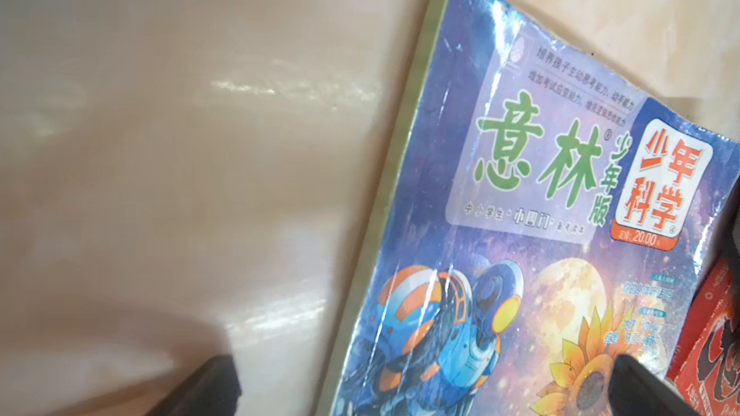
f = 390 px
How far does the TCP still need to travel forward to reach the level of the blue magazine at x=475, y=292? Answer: 35 millimeters
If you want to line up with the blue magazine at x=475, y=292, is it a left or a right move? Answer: Right
